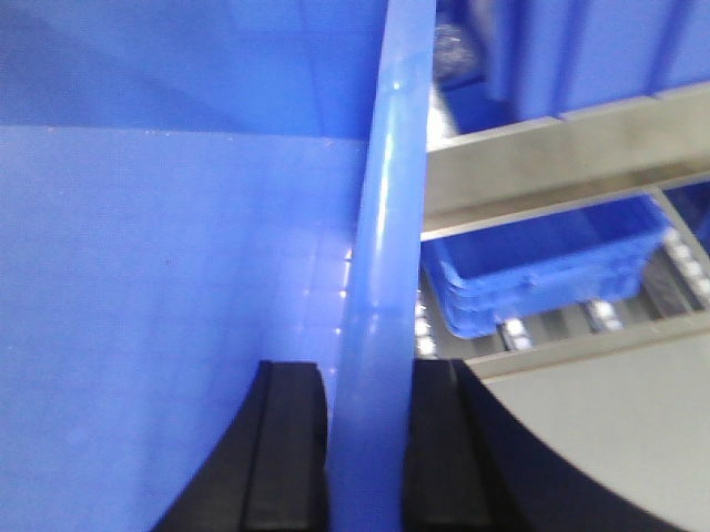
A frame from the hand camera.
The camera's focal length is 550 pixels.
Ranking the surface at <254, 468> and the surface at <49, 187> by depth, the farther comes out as the surface at <49, 187>.
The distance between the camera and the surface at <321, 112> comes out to 0.336m.
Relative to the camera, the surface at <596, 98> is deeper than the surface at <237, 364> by 0.086m.
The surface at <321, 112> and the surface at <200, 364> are 0.164m apart.
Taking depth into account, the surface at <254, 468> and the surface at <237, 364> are 0.215m apart.
